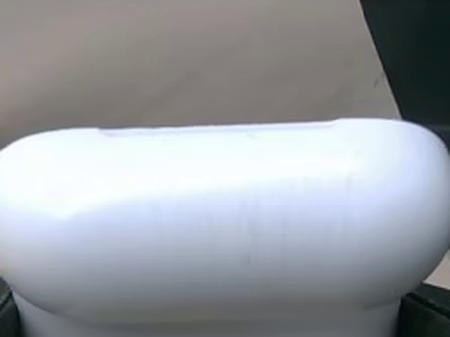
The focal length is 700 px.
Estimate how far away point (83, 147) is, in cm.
7.6
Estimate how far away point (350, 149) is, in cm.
7.3
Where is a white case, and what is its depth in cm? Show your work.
Pixel: (210, 277)
Opposite edges: (16, 299), (418, 283)
Size in the image = √((418 − 16)² + (299 − 283)²) = 402 px
Actual size ≈ 4.4 cm
Distance from the camera = focal length × actual size / size in the image = 700 × 4.4 / 402 = 7.7 cm
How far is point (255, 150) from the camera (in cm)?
7.4
